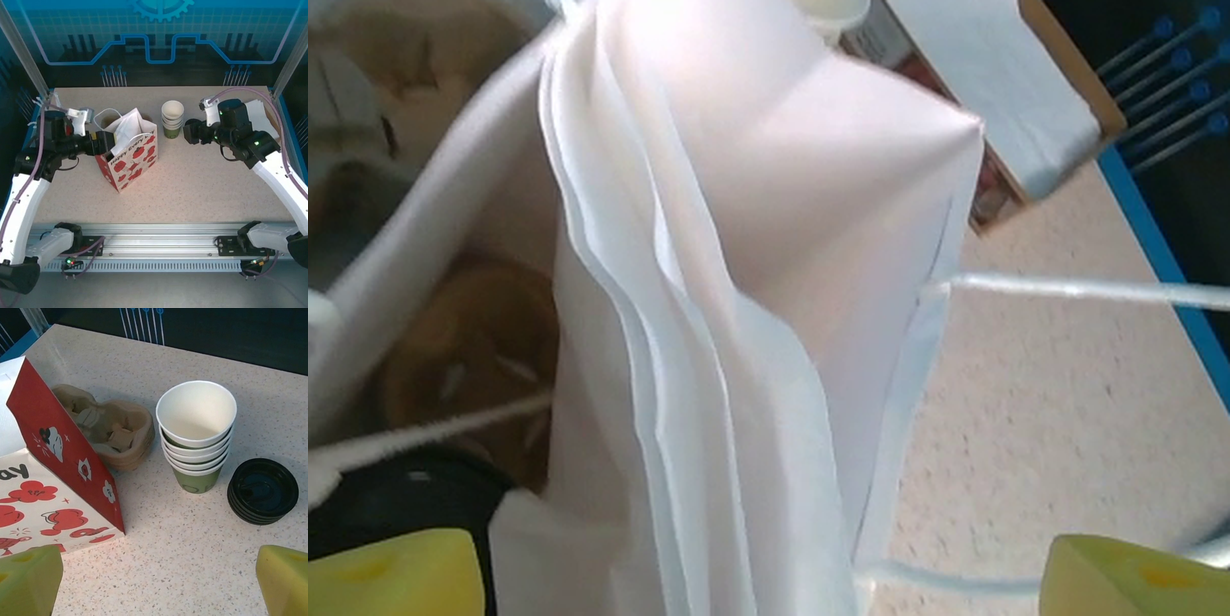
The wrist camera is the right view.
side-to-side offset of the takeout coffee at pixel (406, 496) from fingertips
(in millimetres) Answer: 107 millimetres left
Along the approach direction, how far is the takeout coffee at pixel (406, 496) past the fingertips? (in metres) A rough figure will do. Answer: approximately 0.11 metres
